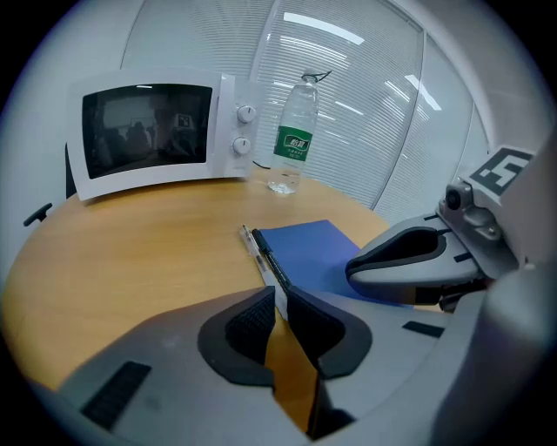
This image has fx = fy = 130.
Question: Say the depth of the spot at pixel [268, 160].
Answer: 0.732 m

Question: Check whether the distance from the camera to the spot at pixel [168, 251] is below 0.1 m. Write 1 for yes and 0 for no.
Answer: 0

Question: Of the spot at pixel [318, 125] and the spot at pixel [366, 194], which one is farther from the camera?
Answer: the spot at pixel [366, 194]

